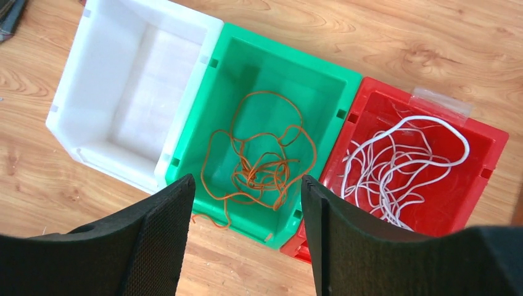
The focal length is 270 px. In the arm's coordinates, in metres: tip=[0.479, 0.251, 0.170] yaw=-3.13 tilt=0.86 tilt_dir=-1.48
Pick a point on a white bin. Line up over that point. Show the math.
White bin: at (144, 44)
Spot straight below the gripper: (265, 162)
Offset right in the picture ≈ -0.138 m
Offset up in the picture ≈ 0.134 m
Picture right, in the arm's axes = (cos(yaw), sin(yaw)) = (cos(-3.13), sin(-3.13)) = (-1.000, -0.012)
Picture up, in the arm's axes = (-sin(yaw), cos(yaw)) = (0.012, -1.000)
Move = offset right × picture right + offset up × picture up = -0.138 × (-1.000, -0.012) + 0.134 × (0.012, -1.000) = (0.140, -0.132) m
Target = tip + move = (0.479, 0.251) + (0.140, -0.132) = (0.619, 0.119) m
Length of the move = √(0.140² + (-0.132)²) = 0.192 m
Lined up already (within 0.02 m)? 0.192 ≥ 0.02, so no
